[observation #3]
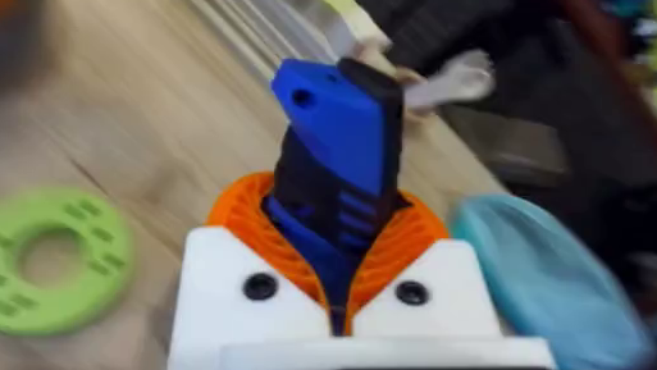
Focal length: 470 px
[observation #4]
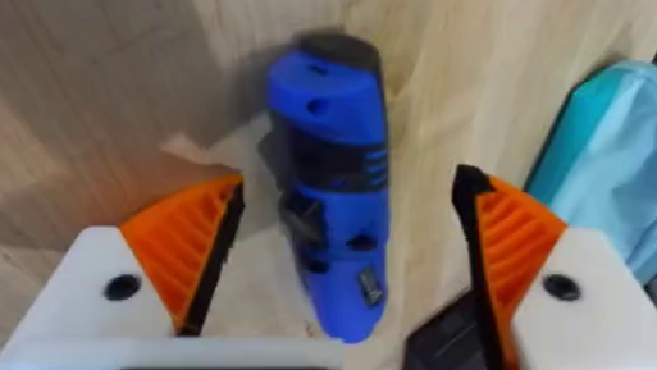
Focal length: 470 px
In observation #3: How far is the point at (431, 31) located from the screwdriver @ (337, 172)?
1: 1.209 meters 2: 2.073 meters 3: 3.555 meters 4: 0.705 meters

2

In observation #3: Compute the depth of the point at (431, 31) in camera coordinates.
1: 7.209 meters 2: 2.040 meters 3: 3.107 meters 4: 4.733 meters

2

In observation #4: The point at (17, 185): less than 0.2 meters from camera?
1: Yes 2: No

1

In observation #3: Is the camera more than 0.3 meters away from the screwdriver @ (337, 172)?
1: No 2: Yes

1

